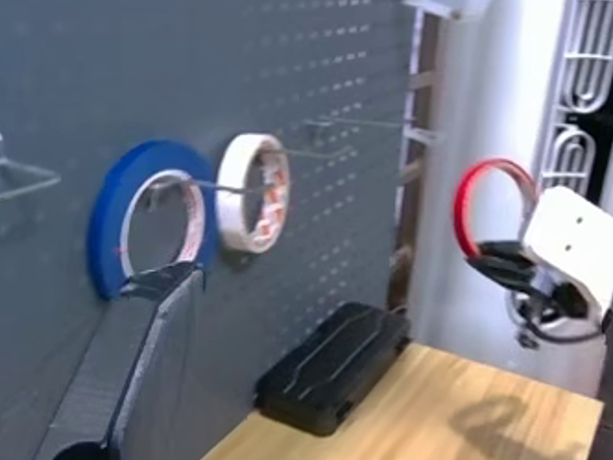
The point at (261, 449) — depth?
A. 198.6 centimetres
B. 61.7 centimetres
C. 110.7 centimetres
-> B
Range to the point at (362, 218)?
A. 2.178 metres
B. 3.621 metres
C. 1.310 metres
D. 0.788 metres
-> D
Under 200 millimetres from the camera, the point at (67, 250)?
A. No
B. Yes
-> A
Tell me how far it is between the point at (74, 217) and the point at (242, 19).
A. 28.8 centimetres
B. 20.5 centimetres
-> B
